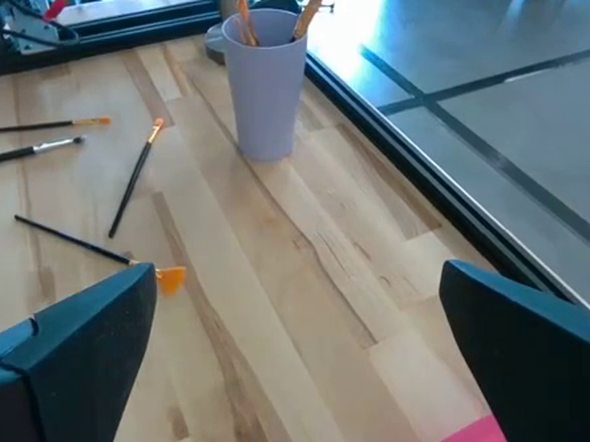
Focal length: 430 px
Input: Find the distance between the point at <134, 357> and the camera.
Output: approximately 92 millimeters
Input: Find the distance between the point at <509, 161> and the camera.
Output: approximately 1794 millimeters
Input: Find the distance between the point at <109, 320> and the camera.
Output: approximately 80 millimeters
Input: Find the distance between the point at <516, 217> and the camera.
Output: approximately 1588 millimeters
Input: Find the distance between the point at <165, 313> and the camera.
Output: approximately 329 millimeters
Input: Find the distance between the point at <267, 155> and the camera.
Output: approximately 442 millimeters
